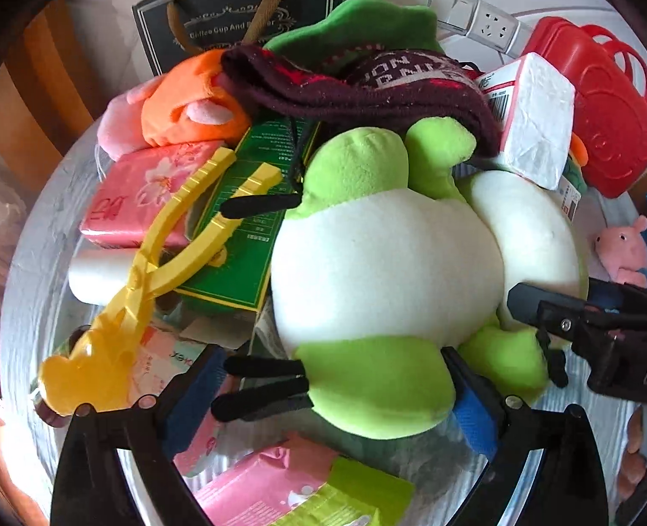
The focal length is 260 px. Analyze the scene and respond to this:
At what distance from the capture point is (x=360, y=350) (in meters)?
0.09

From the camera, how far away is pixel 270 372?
88mm

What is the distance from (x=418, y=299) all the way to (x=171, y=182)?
0.17 metres

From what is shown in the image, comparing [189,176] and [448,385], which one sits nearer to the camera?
[448,385]

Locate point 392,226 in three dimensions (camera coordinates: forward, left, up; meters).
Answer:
(0.099, -0.027, 0.014)

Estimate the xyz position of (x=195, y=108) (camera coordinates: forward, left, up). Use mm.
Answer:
(132, 83, 101)

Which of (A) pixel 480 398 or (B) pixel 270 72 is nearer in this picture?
(A) pixel 480 398

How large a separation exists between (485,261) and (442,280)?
3.4 centimetres

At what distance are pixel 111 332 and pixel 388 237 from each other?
145 mm

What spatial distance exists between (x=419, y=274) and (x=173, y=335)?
12.6 centimetres

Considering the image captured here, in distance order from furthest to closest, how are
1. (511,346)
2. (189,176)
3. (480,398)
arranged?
1. (189,176)
2. (511,346)
3. (480,398)

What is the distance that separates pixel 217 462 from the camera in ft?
0.42

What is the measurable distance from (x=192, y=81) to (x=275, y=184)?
0.10 m

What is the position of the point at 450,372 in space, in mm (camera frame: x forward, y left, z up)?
(89, -51, -44)

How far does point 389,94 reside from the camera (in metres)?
0.11

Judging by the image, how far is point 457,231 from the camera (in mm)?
107

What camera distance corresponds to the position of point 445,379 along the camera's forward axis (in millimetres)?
84

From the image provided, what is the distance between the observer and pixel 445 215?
10.9 centimetres

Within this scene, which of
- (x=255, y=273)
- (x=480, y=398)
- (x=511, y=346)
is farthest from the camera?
(x=255, y=273)

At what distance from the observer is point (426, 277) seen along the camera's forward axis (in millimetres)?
94

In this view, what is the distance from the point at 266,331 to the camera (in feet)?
0.38
